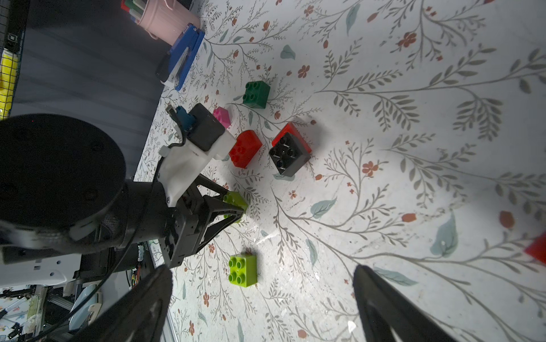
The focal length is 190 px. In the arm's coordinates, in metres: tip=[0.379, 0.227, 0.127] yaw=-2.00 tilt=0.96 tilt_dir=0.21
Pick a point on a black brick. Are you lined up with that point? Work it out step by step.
Black brick: at (288, 156)
Going straight down, the gripper lands at: (345, 251)
Gap right in the picture ≈ -0.037 m
Gap up in the picture ≈ 0.086 m
Picture right, in the arm's axes = (cos(yaw), sin(yaw)) = (cos(-2.00), sin(-2.00)) = (-0.416, -0.909)
Picture up, in the arm's axes = (-sin(yaw), cos(yaw)) = (0.909, -0.416)
Move = gap right · picture right + gap up · picture up = -0.037 · (-0.416, -0.909) + 0.086 · (0.909, -0.416) = (0.094, -0.002) m
Target = tip + move = (0.379, 0.227) + (0.094, -0.002) = (0.473, 0.225) m
Length of the move = √(0.094² + (-0.002)²) = 0.094 m
Lined up (within 0.02 m)? 0.094 ≥ 0.02, so no
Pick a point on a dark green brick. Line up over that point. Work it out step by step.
Dark green brick: at (256, 94)
Going straight down, the gripper lands at: (345, 251)
Gap right in the picture ≈ -0.100 m
Gap up in the picture ≈ 0.190 m
Picture right, in the arm's axes = (cos(yaw), sin(yaw)) = (cos(-2.00), sin(-2.00)) = (-0.416, -0.909)
Picture up, in the arm's axes = (-sin(yaw), cos(yaw)) = (0.909, -0.416)
Move = gap right · picture right + gap up · picture up = -0.100 · (-0.416, -0.909) + 0.190 · (0.909, -0.416) = (0.214, 0.012) m
Target = tip + move = (0.379, 0.227) + (0.214, 0.012) = (0.593, 0.239) m
Length of the move = √(0.214² + 0.012²) = 0.214 m
Lined up before the move (within 0.02 m)? 0.214 ≥ 0.02, so no
